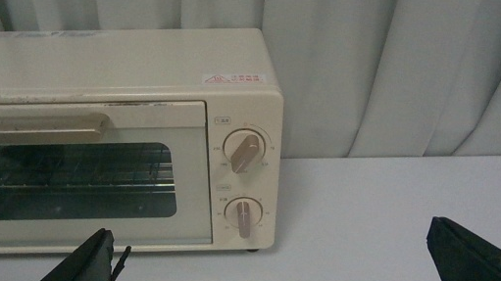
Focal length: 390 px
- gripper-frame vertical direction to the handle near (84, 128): down
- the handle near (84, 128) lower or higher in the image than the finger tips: higher
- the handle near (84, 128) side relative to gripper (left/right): left
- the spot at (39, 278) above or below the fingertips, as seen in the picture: below
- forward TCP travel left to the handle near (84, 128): 183 mm
